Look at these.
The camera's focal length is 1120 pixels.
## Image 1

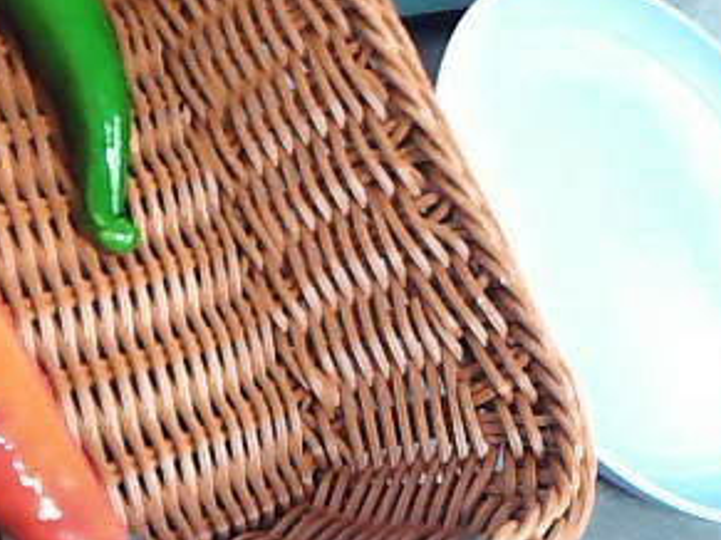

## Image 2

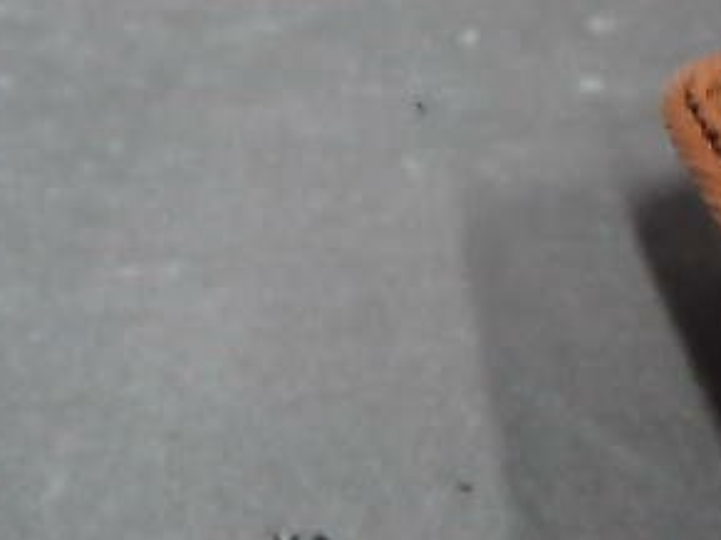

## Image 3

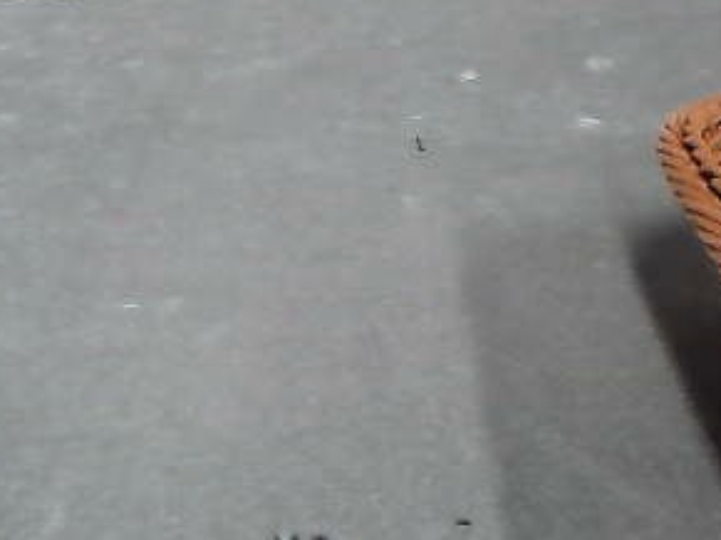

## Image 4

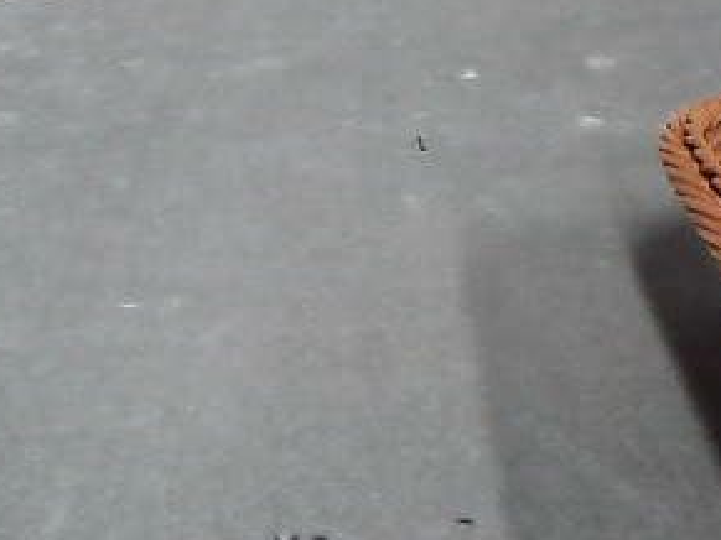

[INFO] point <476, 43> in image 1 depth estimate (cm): 37.3
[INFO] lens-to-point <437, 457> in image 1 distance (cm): 28.2
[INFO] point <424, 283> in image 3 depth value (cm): 40.5
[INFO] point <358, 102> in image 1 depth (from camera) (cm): 28.8
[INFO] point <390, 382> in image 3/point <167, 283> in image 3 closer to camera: point <390, 382> in image 3
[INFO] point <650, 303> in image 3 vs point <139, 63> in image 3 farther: point <139, 63> in image 3
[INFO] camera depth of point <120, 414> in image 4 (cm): 34.7
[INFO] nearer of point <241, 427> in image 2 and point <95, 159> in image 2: point <241, 427> in image 2
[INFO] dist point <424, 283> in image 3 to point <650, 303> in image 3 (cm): 7.7
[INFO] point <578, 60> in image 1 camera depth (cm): 42.2
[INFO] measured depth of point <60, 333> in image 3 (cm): 39.0
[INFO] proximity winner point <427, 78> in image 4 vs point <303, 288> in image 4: point <303, 288> in image 4
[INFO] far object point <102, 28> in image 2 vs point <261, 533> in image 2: point <102, 28> in image 2
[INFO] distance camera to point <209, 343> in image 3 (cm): 37.9
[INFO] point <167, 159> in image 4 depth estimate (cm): 51.0
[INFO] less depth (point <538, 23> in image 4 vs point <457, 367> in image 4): point <457, 367> in image 4
